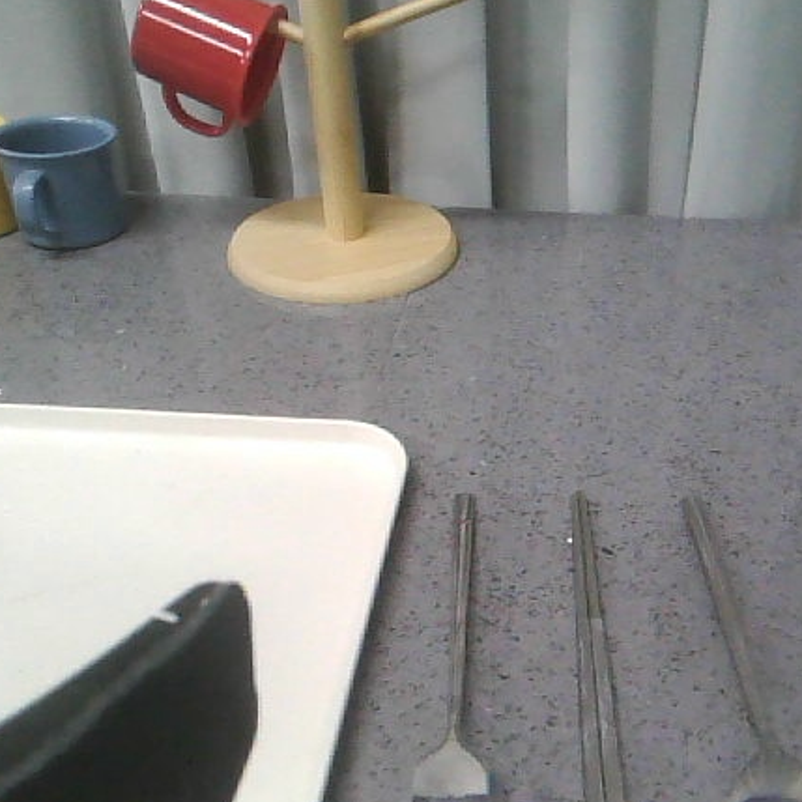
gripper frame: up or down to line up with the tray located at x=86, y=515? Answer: Move the gripper down.
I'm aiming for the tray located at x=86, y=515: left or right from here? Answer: It's left for the tray located at x=86, y=515.
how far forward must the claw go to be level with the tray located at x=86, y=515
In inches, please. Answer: It's 9.9 inches.
